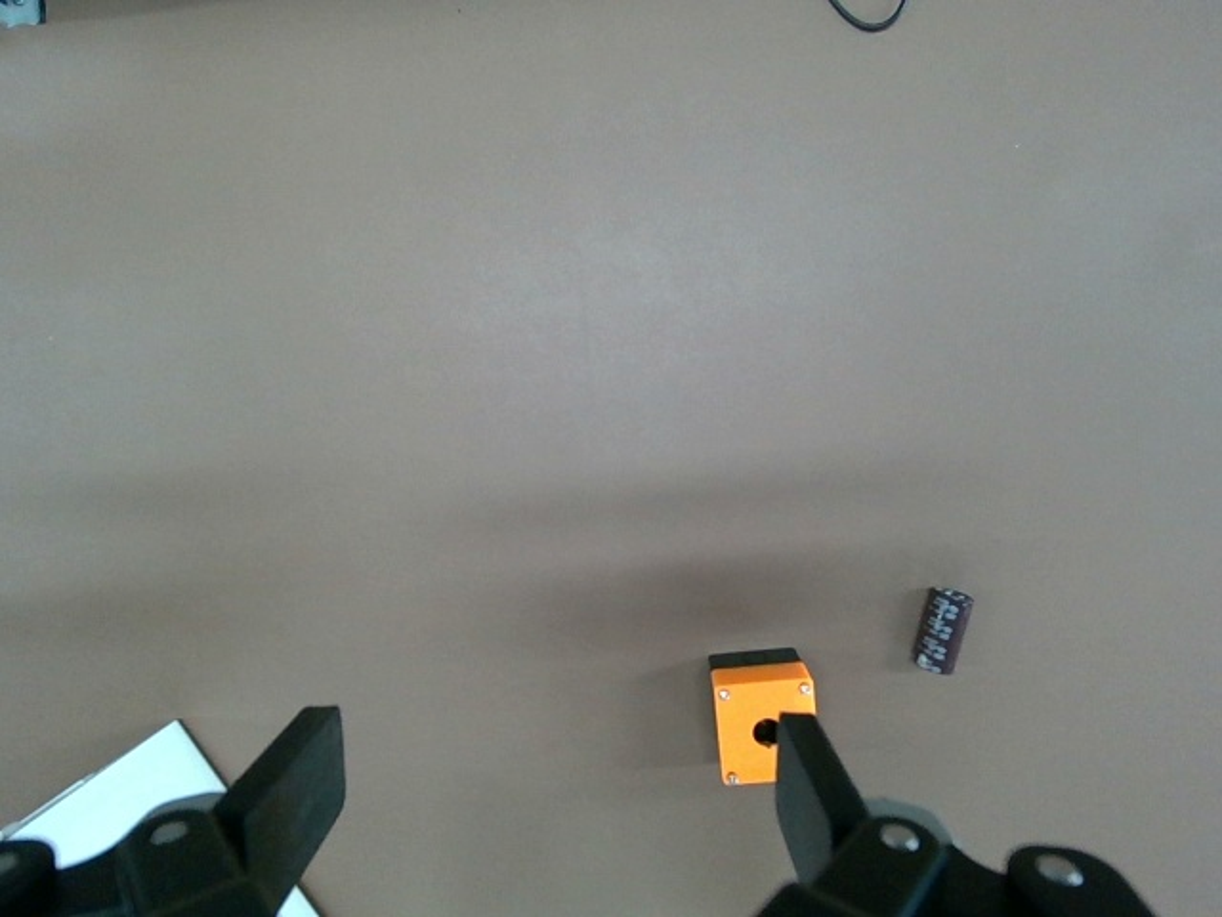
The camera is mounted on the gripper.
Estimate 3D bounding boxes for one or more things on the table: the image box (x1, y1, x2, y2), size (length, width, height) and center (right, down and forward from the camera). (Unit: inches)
- black cylindrical capacitor: [913, 588, 974, 674], [2.6, 1.0, 1.1], [10.1, 5.2, 22.5] in

